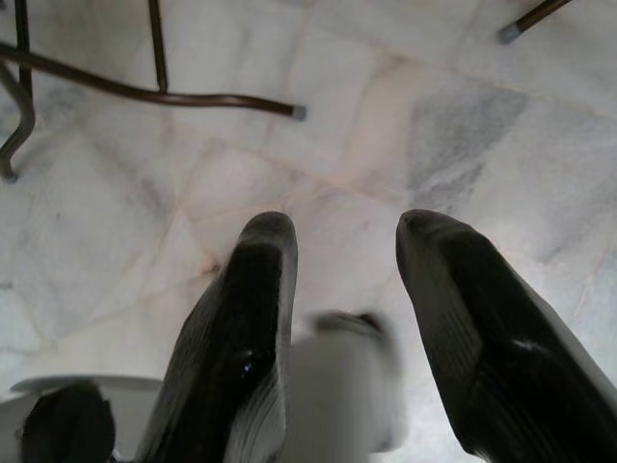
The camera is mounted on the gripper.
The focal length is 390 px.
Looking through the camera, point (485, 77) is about 648 millimetres away.
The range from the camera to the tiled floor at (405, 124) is 666 millimetres.
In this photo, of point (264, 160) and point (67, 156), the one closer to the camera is point (264, 160).
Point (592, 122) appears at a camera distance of 605 millimetres.
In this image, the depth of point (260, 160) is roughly 711 millimetres.
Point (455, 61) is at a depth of 663 millimetres.
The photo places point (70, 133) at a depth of 845 millimetres.
